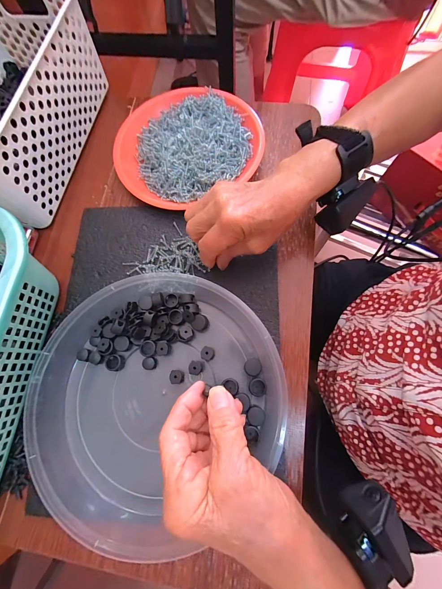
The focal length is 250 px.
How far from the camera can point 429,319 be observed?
235 mm

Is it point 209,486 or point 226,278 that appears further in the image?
point 226,278

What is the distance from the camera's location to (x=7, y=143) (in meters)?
0.26

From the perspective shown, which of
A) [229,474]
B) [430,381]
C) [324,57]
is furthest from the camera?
[324,57]

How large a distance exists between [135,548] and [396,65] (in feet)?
3.32

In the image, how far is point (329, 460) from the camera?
445mm

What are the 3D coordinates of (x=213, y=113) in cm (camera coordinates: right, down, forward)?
(-1.0, -24.1, 33.9)

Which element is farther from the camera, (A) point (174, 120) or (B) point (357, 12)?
(B) point (357, 12)

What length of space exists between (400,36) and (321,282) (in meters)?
0.61

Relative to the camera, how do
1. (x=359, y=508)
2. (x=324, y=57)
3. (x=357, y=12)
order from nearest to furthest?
(x=359, y=508)
(x=357, y=12)
(x=324, y=57)

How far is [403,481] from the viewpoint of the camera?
0.892 feet

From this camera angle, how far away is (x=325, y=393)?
1.172ft

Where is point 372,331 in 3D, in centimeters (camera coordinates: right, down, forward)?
(18.5, 4.5, 31.1)

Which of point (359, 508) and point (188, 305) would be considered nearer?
point (359, 508)

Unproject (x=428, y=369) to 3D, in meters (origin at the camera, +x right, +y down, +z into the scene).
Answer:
(0.186, 0.067, 0.229)

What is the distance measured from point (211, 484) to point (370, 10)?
2.533ft

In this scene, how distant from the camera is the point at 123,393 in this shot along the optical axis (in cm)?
26.7

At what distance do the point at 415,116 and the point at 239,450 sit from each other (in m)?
0.31

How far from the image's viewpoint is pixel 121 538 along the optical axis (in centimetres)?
21.0

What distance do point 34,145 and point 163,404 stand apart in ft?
1.05

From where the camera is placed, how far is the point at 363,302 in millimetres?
347

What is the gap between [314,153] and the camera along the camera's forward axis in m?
0.23

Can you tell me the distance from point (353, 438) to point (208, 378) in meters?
0.20
